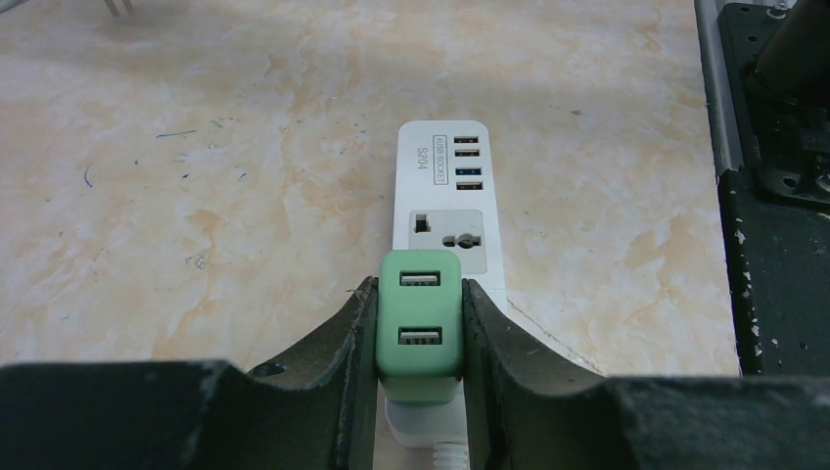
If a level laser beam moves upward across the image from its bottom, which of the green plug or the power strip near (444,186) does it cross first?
The green plug
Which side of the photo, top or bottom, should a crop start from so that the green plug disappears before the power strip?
Bottom
